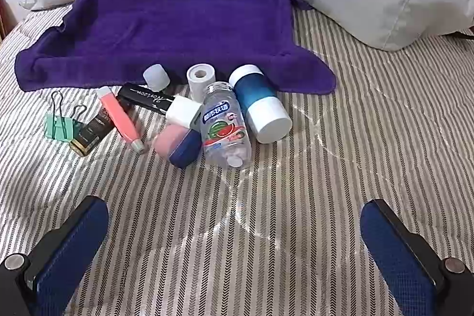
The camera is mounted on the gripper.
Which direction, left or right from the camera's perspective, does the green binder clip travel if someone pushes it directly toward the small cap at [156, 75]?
right
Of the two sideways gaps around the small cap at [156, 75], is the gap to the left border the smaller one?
yes
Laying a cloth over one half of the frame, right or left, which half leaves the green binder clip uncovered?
right
